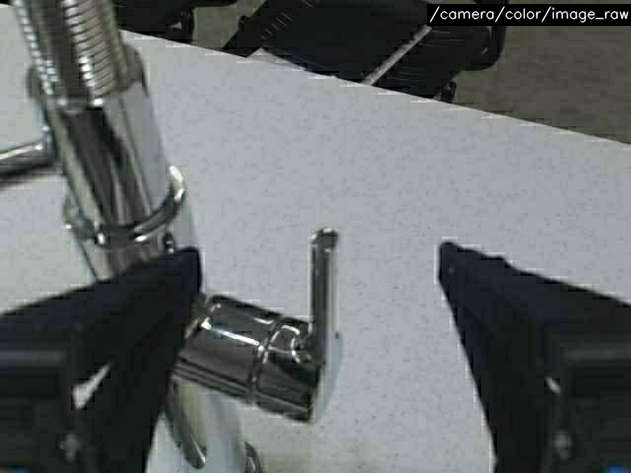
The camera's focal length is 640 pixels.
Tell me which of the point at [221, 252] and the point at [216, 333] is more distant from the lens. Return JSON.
{"result": "point at [221, 252]"}
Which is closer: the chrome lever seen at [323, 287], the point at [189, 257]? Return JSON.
{"result": "point at [189, 257]"}
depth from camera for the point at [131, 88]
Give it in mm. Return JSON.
{"result_mm": 167}
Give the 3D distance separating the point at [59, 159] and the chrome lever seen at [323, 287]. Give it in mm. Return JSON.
{"result_mm": 84}
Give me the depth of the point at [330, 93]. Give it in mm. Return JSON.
{"result_mm": 616}
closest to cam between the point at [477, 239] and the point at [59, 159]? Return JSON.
{"result": "point at [59, 159]"}
